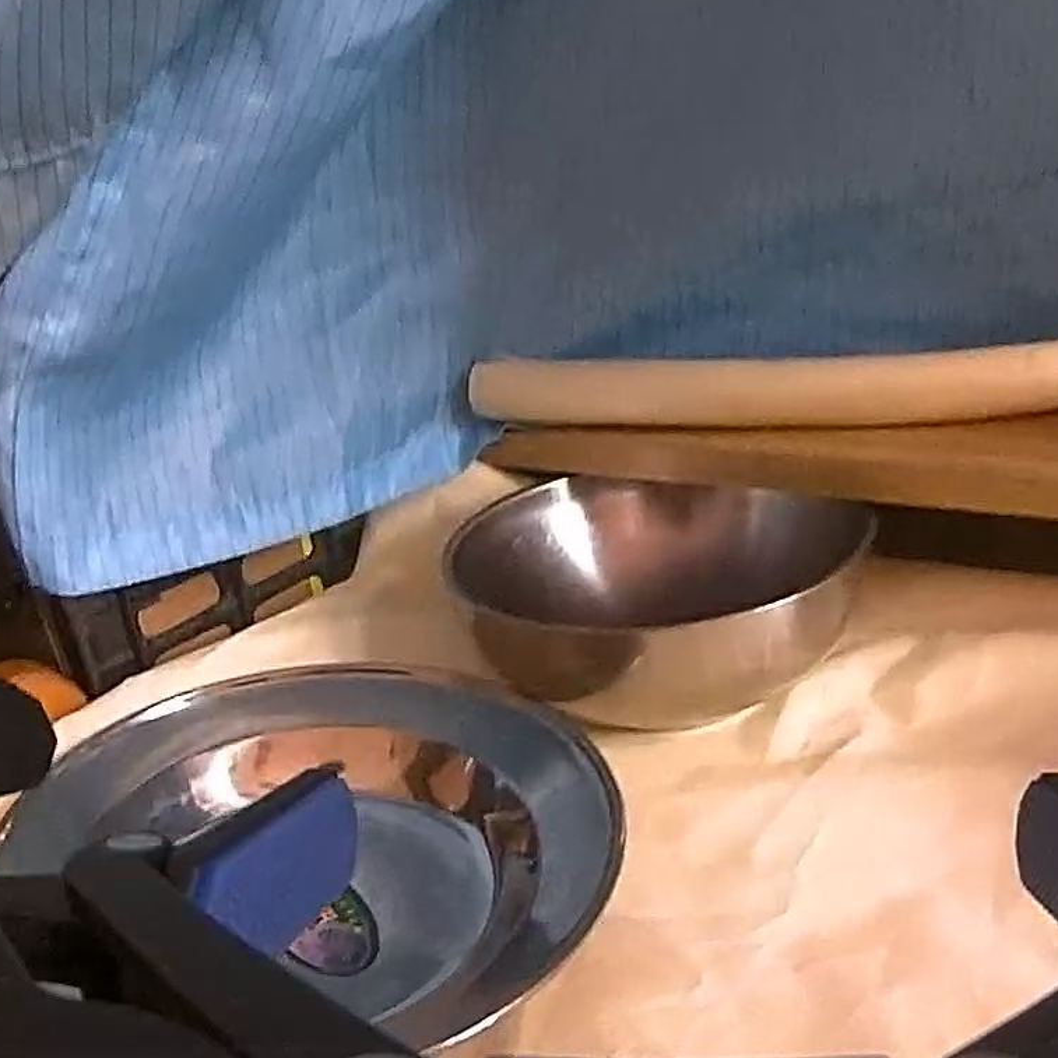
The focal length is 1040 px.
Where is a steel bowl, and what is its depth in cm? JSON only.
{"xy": [591, 584], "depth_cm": 32.7}
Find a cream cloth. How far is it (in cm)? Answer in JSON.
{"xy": [816, 888], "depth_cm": 22.3}
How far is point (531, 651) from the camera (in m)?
0.271
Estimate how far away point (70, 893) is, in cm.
7.6
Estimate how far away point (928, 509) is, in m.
0.321
